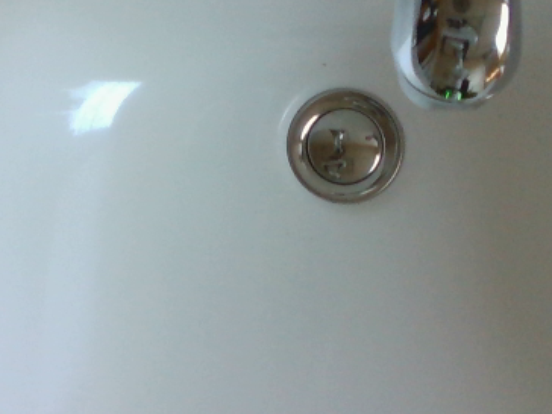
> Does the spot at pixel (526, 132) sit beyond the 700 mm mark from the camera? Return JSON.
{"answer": false}
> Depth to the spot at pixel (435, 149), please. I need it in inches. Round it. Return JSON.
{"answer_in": 14}
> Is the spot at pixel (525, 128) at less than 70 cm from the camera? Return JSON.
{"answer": true}
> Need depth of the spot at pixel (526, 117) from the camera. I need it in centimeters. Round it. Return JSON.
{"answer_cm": 36}
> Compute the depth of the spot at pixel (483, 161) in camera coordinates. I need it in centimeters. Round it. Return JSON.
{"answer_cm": 36}
